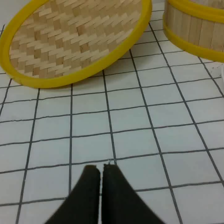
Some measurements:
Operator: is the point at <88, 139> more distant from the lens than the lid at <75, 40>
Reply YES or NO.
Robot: NO
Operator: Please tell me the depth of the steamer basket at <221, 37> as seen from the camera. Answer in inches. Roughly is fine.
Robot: The camera is 15 inches from the steamer basket at <221, 37>.
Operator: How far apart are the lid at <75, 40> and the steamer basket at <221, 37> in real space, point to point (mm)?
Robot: About 218 millimetres, straight-line.
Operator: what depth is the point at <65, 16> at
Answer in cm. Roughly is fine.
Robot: 50 centimetres or so.
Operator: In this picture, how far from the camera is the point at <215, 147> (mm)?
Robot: Depth: 299 millimetres.
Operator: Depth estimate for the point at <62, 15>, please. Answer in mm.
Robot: About 508 millimetres from the camera.
